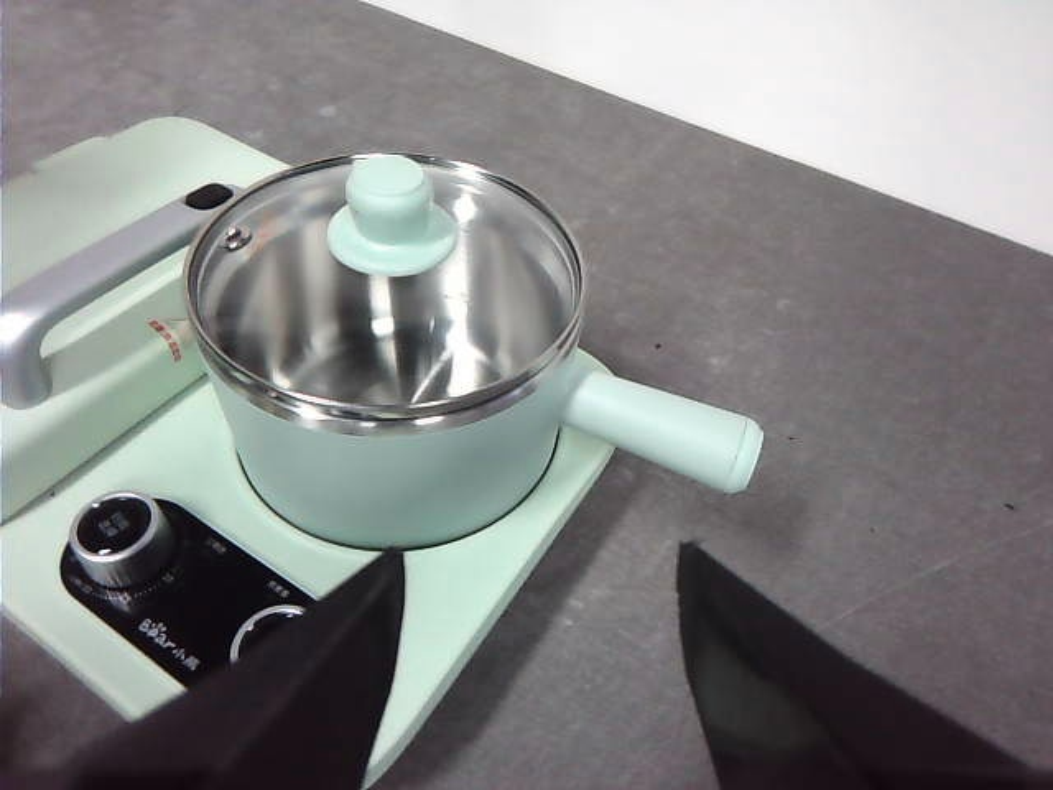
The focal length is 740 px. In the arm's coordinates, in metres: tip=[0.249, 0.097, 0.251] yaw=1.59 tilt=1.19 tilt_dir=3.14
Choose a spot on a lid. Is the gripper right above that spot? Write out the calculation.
Lid: pixel (382, 288)
Where the gripper would land: below the picture
Error right in the picture ≈ -0.059 m
Error up in the picture ≈ 0.168 m
Picture right, in the arm's axes = (cos(yaw), sin(yaw)) = (cos(1.59), sin(1.59)) = (-0.019, 1.000)
Picture up, in the arm's axes = (-sin(yaw), cos(yaw)) = (-1.000, -0.019)
Move = error right × picture right + error up × picture up = -0.059 × (-0.019, 1.000) + 0.168 × (-1.000, -0.019) = (-0.167, -0.062) m
New position = tip + move = (0.249, 0.097) + (-0.167, -0.062) = (0.082, 0.035) m
Length of the move = √((-0.167)² + (-0.062)²) = 0.178 m
Lined up (within 0.02 m)? 0.178 ≥ 0.02, so no
